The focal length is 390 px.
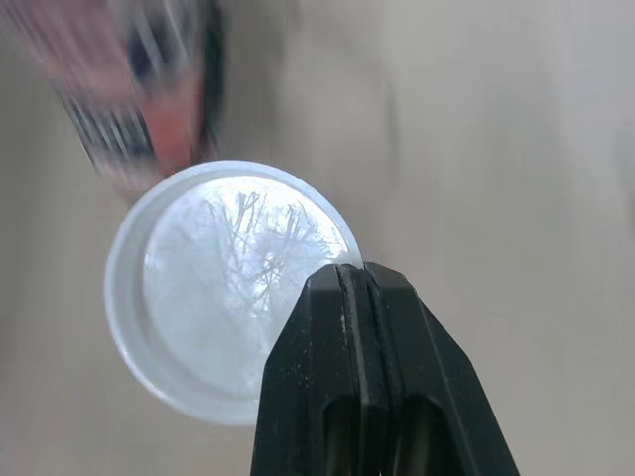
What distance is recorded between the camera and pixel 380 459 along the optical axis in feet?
0.20

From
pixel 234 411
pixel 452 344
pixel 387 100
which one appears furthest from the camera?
pixel 387 100

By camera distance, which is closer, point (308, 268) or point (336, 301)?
point (336, 301)

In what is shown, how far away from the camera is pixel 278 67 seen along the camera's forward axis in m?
0.26

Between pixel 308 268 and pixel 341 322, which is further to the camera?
pixel 308 268

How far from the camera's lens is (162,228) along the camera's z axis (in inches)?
4.17

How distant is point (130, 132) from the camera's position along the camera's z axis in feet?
0.49

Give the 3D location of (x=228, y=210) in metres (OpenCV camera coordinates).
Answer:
(-0.024, -0.008, 0.107)

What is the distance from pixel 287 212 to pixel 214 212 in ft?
0.07

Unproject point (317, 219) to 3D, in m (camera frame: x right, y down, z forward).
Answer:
(0.000, -0.005, 0.108)

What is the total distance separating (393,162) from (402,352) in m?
0.20

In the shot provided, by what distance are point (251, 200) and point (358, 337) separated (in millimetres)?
56

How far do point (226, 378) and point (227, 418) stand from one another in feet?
0.03

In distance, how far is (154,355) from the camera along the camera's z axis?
9.9 centimetres

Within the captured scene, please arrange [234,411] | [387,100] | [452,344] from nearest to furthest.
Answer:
[452,344], [234,411], [387,100]

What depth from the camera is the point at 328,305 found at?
7.3cm

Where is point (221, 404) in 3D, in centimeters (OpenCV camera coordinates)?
(-2.5, 4.2, 9.9)

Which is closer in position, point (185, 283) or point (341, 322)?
point (341, 322)

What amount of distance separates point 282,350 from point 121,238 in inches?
2.40

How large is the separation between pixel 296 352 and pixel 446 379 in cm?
2.4

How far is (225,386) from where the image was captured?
4.03 inches

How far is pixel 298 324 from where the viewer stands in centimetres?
7.1

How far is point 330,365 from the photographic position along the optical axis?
6.0 centimetres
